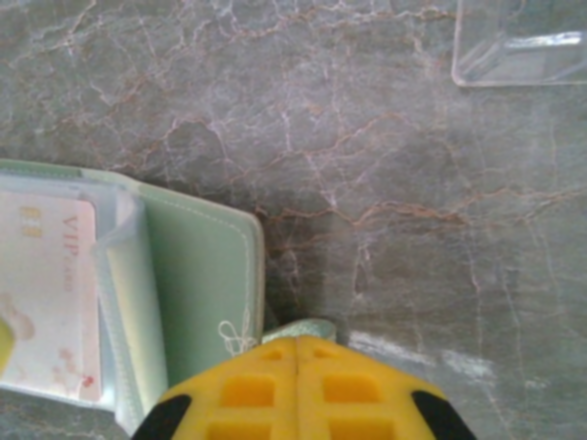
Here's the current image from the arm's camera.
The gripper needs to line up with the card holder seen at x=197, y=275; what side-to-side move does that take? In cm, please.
Just about 3.5cm to the left.
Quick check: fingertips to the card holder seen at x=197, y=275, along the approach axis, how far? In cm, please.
Around 3.4cm to go.
